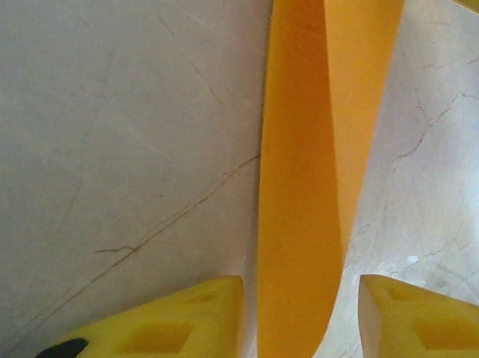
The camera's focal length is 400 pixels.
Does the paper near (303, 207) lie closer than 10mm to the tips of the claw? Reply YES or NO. NO
